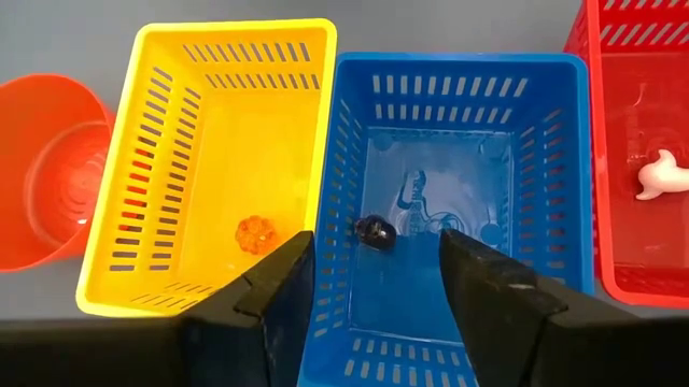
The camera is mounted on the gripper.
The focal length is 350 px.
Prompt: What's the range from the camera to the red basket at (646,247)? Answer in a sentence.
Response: Seen from the camera, the red basket at (646,247) lies at a depth of 17.9 centimetres.

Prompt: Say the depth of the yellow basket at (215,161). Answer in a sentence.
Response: The depth of the yellow basket at (215,161) is 23.1 centimetres.

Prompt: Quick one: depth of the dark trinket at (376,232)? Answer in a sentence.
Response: Seen from the camera, the dark trinket at (376,232) lies at a depth of 19.0 centimetres.

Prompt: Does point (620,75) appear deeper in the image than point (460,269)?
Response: yes

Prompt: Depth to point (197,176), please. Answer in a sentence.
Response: Point (197,176) has a depth from the camera of 23.0 centimetres.

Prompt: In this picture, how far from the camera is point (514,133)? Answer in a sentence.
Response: The distance between the lens and point (514,133) is 20.0 centimetres.

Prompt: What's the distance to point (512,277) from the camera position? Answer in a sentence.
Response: The camera's distance to point (512,277) comes out to 7.3 centimetres.

